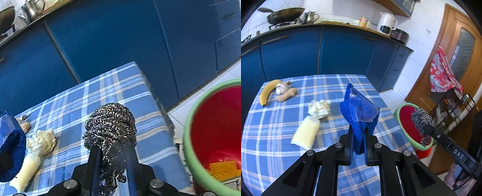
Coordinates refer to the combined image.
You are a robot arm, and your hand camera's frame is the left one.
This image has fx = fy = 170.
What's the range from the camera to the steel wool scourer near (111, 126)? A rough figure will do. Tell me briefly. Looks like 13 cm.
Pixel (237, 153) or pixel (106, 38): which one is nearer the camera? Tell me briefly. Going with pixel (237, 153).
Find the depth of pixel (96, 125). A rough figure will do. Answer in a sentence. Its depth is about 13 cm.
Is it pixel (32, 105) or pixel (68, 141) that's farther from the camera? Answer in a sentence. That would be pixel (32, 105).
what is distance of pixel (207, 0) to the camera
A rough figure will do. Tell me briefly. 79 cm.
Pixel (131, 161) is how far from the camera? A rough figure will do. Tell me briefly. 10 cm from the camera.
